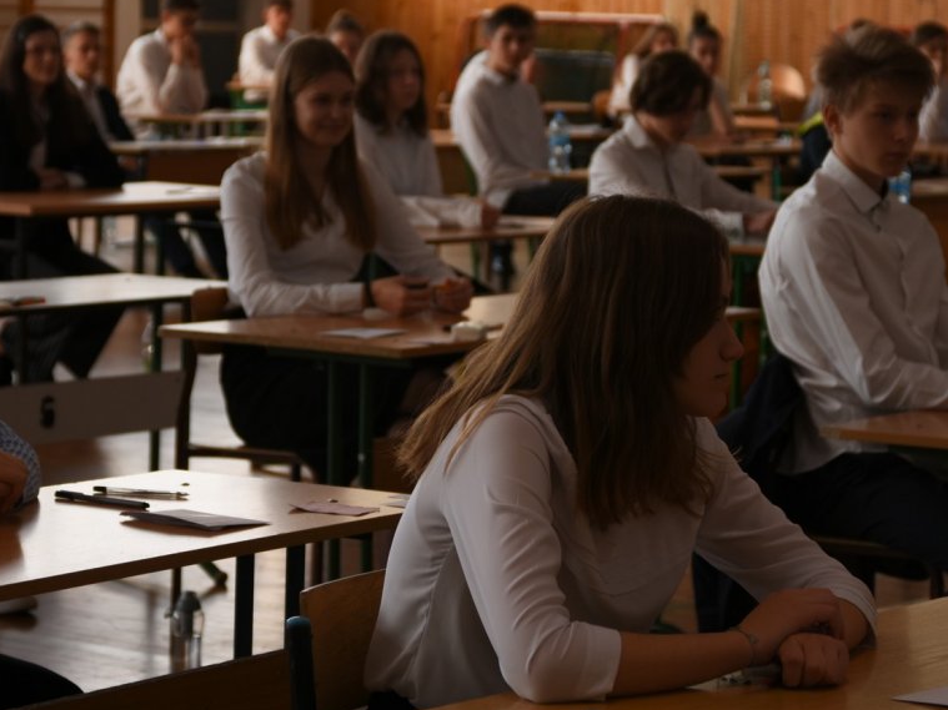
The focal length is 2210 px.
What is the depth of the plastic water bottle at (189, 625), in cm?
457.8
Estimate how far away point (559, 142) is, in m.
11.141
